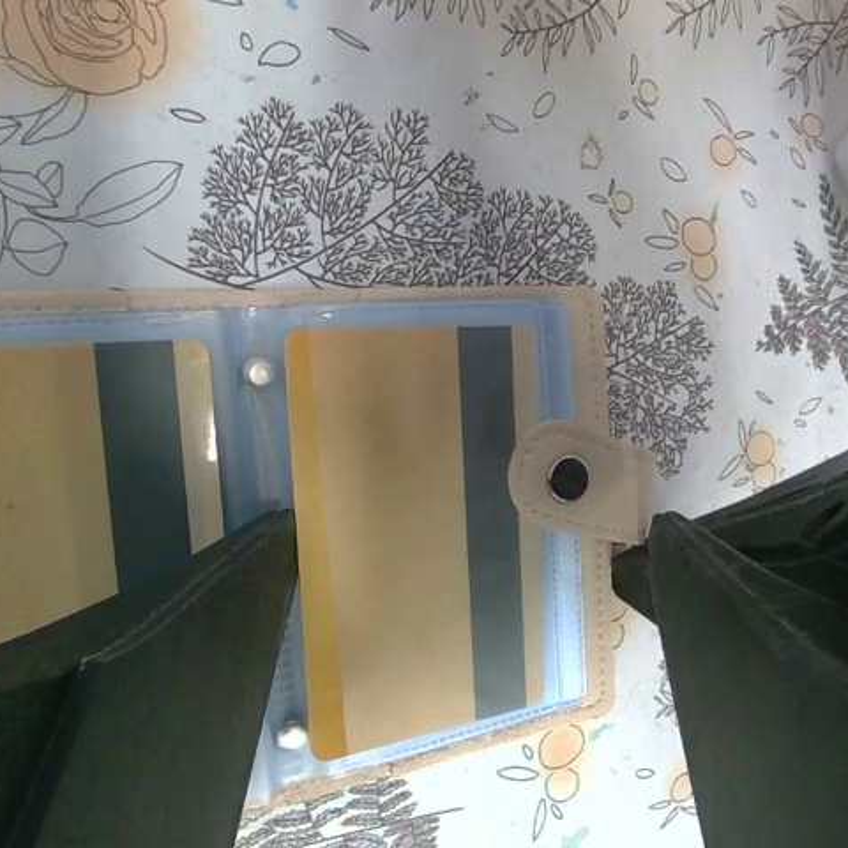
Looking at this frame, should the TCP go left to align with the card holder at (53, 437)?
Yep.

